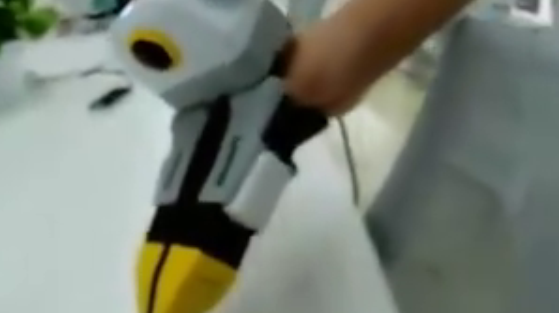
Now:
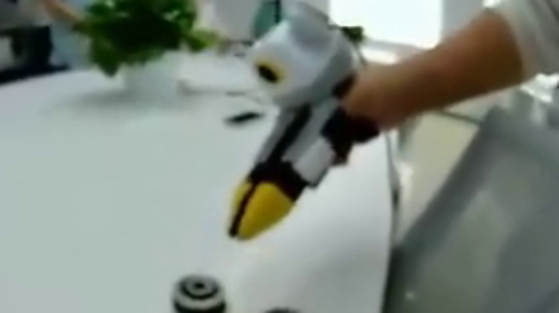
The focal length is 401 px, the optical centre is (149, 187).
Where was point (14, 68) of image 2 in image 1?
out of view
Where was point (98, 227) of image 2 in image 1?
out of view
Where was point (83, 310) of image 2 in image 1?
out of view
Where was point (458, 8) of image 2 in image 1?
out of view
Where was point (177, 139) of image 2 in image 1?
[40, 145]
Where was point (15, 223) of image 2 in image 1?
out of view
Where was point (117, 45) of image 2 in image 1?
out of view
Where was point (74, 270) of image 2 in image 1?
out of view
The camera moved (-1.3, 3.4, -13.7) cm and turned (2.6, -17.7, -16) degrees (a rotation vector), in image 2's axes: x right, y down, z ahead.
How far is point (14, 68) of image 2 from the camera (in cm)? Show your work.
Match in image 1: out of view, so can't triangulate
Depth by eye ≈ 263.0 cm
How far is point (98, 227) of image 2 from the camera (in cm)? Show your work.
Match in image 1: out of view, so can't triangulate
Depth by eye ≈ 41.9 cm
